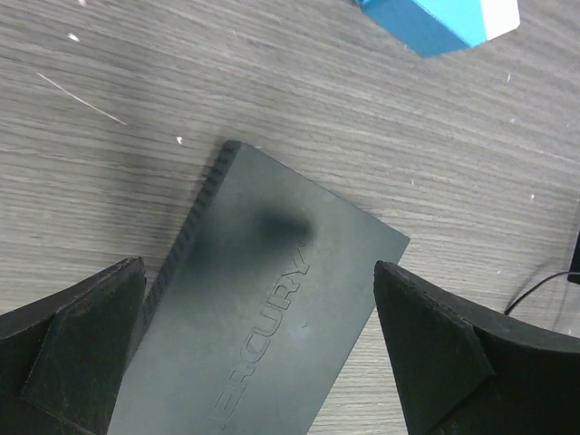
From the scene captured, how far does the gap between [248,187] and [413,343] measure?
8.7 centimetres

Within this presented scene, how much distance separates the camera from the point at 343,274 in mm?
188

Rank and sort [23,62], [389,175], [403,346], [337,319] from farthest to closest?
[389,175] > [337,319] > [23,62] > [403,346]

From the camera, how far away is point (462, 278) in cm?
25.2

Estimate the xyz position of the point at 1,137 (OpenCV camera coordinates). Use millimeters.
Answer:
(-113, -31, 145)

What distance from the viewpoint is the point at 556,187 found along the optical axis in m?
0.27

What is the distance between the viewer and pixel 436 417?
95 millimetres

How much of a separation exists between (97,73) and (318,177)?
4.34 inches

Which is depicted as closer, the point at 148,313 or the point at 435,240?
the point at 148,313

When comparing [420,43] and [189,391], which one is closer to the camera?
[189,391]

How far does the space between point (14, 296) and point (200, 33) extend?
0.452ft

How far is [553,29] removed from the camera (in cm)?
24.0

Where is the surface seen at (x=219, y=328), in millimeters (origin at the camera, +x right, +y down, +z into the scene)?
(-31, 48, 169)

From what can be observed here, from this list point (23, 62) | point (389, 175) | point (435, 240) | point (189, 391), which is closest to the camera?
point (23, 62)

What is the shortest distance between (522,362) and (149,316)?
139 millimetres

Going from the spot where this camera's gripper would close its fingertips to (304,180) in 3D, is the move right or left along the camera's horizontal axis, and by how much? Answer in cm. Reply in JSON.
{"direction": "right", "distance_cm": 1.9}

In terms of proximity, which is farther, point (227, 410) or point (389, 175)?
point (389, 175)

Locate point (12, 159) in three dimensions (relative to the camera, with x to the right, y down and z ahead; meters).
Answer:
(-0.110, -0.023, 0.148)

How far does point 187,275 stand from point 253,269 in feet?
0.09

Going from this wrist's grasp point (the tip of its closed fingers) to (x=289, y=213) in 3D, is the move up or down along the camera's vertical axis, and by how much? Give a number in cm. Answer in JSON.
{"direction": "up", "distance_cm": 2.1}

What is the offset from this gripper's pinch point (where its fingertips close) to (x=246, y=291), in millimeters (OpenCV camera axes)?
(-7, 13, 22)

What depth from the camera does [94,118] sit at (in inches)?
6.16

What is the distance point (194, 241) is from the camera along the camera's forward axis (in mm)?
157

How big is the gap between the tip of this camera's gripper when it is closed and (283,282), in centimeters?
3.1

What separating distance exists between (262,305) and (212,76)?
10.4 cm

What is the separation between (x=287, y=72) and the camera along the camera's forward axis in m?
0.18

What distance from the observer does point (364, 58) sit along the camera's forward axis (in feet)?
0.65
